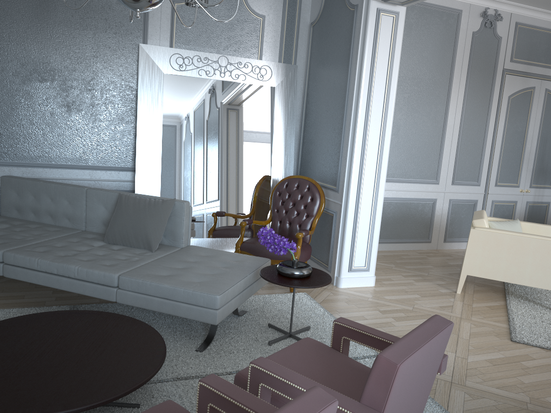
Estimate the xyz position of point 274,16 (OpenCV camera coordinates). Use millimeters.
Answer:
(-7, -1625, 4263)

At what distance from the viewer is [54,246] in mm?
2967

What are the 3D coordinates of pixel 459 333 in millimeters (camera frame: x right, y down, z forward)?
(1185, 875, 3078)

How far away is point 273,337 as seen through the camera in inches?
109

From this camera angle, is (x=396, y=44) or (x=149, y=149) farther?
(x=149, y=149)

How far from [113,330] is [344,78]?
256cm

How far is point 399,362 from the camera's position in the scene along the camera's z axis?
50.7 inches

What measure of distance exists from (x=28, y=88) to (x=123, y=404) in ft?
8.87

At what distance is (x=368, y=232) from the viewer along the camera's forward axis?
3.81 m

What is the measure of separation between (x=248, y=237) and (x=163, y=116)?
1280 millimetres

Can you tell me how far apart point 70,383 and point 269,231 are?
4.73 feet

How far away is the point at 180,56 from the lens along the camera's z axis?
397 cm

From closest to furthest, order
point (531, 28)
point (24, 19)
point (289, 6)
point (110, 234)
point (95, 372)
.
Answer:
point (95, 372) → point (110, 234) → point (24, 19) → point (289, 6) → point (531, 28)

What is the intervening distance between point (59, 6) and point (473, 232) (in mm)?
3681

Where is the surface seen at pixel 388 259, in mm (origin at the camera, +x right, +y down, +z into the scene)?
(1131, 615, 4787)

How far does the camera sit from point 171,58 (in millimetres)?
3948

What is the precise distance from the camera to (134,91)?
3.94m

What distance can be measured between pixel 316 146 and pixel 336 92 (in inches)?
21.0

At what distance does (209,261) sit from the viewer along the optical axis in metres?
2.93

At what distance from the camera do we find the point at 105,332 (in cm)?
216

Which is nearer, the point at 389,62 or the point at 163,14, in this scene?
the point at 389,62

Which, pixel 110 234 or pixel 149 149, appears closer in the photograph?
pixel 110 234

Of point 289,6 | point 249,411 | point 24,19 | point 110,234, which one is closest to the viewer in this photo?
point 249,411
